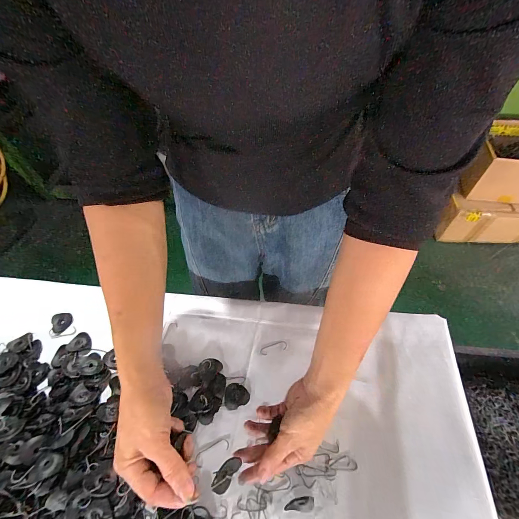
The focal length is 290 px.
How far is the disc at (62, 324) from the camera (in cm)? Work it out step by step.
Edge pixels: (59, 313), (59, 335)
Real size: about 3.8 cm
Size in the image = 335 - 313 = 22 px
Distance from the camera = focal length * real size / size in the image = 290 * 3.8 / 22 = 50.1 cm
